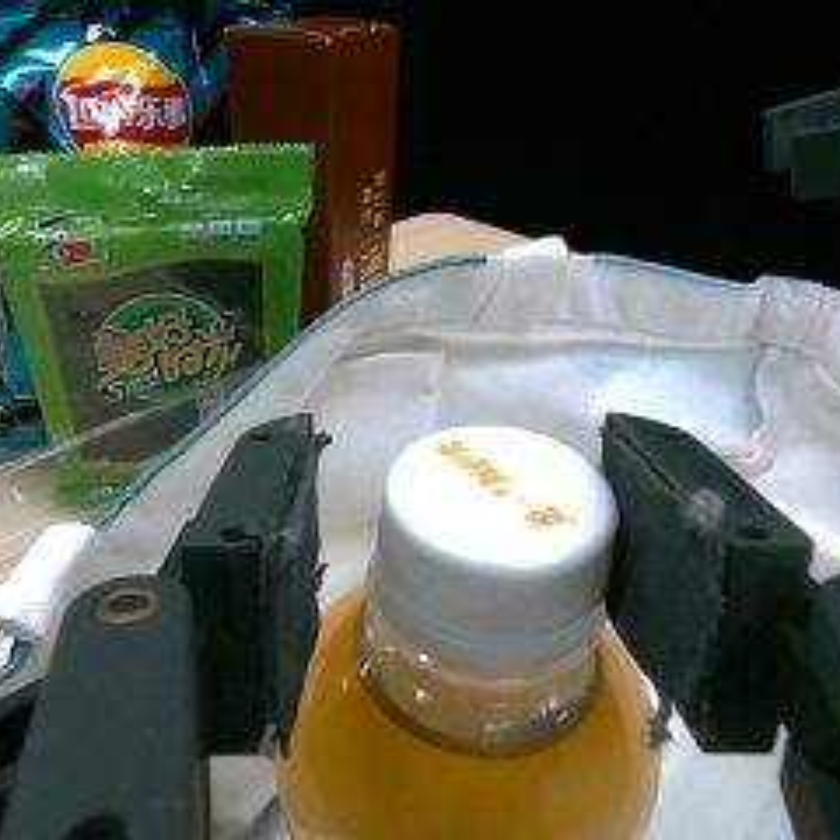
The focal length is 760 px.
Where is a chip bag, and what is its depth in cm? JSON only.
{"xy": [145, 236], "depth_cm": 26.2}
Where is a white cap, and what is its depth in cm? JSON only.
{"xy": [488, 572], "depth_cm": 7.5}
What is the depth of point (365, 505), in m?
0.269
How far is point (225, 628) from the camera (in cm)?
7.2
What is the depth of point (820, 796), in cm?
6.4
